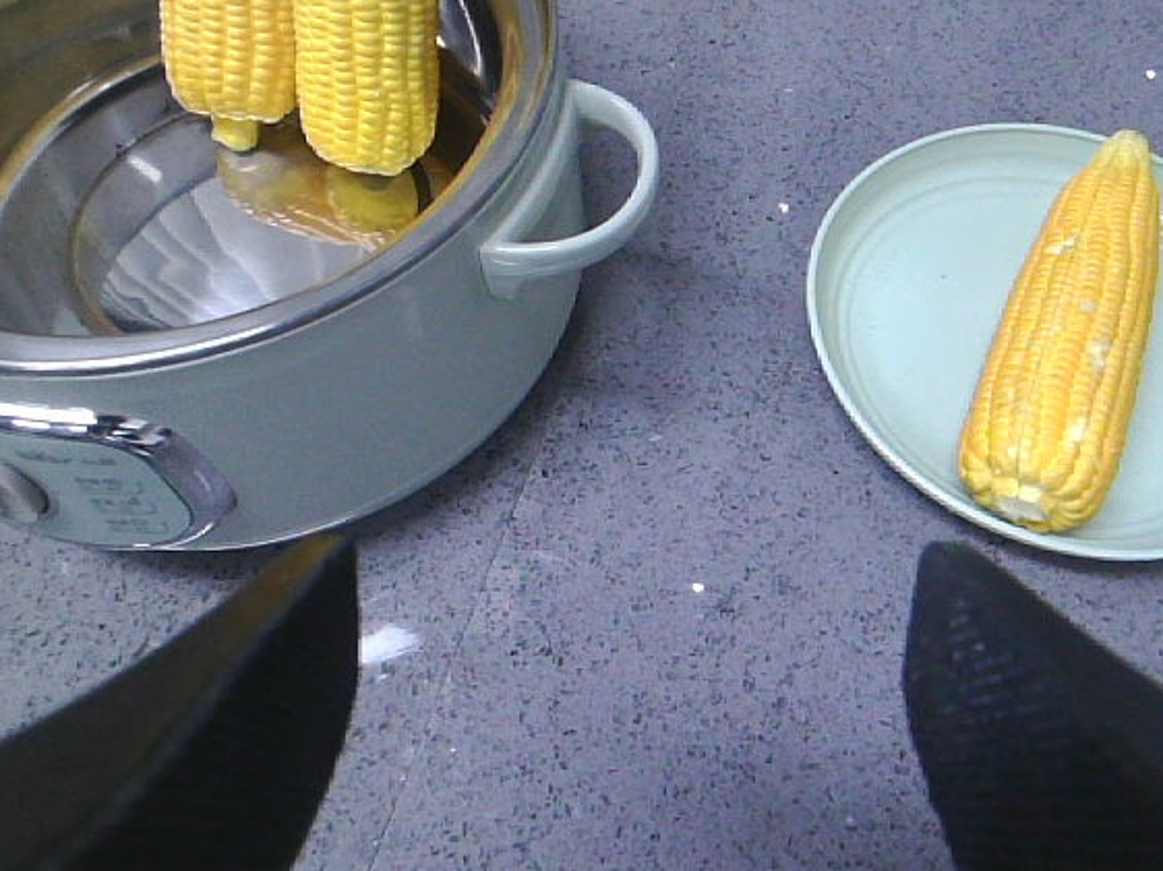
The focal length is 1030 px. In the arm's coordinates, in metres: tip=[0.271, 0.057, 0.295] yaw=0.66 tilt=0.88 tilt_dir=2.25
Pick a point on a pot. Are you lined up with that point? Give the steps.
Pot: pixel (214, 379)
Going straight down, the gripper lands at: (636, 819)
Gap right in the image ≈ -0.109 m
Gap up in the image ≈ 0.090 m
Image right, in the arm's axes = (cos(yaw), sin(yaw)) = (cos(0.66), sin(0.66)) = (0.790, 0.613)
Image up, in the arm's axes = (-sin(yaw), cos(yaw)) = (-0.613, 0.790)
Move = gap right × image right + gap up × image up = -0.109 × (0.790, 0.613) + 0.090 × (-0.613, 0.790) = (-0.141, 0.004) m
Goal = tip + move = (0.271, 0.057) + (-0.141, 0.004) = (0.130, 0.061) m
Distance to move = √((-0.141)² + 0.004²) = 0.141 m
Lined up (within 0.02 m)? 0.141 ≥ 0.02, so no
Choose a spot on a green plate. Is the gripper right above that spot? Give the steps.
Green plate: pixel (921, 245)
Going straight down, the gripper lands at: (636, 819)
Gap right in the image ≈ 0.117 m
Gap up in the image ≈ 0.223 m
Image right, in the arm's axes = (cos(yaw), sin(yaw)) = (cos(0.66), sin(0.66)) = (0.790, 0.613)
Image up, in the arm's axes = (-sin(yaw), cos(yaw)) = (-0.613, 0.790)
Move = gap right × image right + gap up × image up = 0.117 × (0.790, 0.613) + 0.223 × (-0.613, 0.790) = (-0.044, 0.248) m
Goal = tip + move = (0.271, 0.057) + (-0.044, 0.248) = (0.227, 0.305) m
Distance to move = √((-0.044)² + 0.248²) = 0.252 m
Lined up (within 0.02 m)? 0.252 ≥ 0.02, so no
